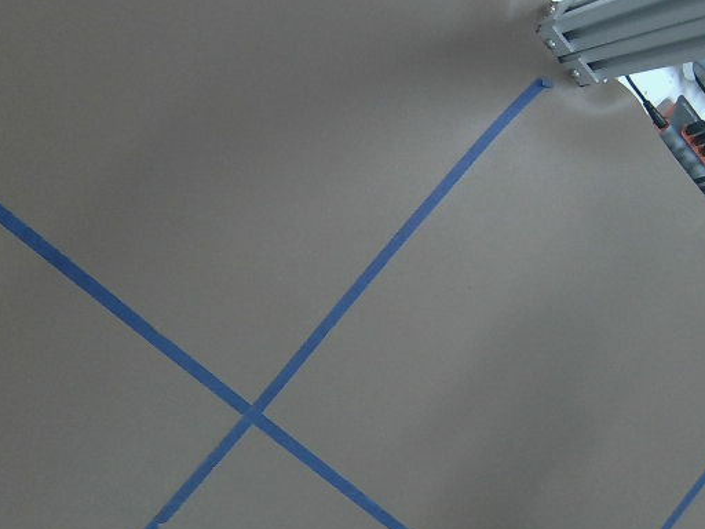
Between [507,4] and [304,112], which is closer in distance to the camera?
[304,112]

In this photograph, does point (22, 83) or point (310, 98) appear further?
point (310, 98)

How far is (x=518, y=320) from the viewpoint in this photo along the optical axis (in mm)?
543

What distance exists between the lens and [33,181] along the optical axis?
1.378 feet

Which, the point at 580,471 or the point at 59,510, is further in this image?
the point at 580,471

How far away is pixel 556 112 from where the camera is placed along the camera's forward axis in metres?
0.525

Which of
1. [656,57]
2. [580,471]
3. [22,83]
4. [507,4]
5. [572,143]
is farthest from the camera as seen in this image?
[580,471]

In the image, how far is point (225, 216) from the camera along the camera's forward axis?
460mm

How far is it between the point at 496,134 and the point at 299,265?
0.625ft

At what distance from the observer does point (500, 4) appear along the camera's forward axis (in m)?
0.498

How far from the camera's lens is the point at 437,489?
21.31 inches

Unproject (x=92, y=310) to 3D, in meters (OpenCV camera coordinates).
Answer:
(-0.180, 0.032, 0.442)

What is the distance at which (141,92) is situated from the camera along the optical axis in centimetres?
43.2

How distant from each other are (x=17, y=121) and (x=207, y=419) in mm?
245

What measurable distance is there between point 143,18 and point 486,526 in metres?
0.488

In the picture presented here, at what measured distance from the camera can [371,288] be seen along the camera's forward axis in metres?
0.500

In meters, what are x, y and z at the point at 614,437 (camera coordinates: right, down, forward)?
(0.238, 0.156, 0.588)

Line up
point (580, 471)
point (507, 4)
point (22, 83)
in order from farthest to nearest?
point (580, 471)
point (507, 4)
point (22, 83)

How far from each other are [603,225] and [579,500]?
0.249 meters

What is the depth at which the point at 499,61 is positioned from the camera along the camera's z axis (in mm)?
505

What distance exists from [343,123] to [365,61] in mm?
49

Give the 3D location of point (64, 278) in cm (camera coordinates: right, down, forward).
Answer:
(-19.7, 1.0, 43.4)

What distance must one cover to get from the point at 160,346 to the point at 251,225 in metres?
0.108
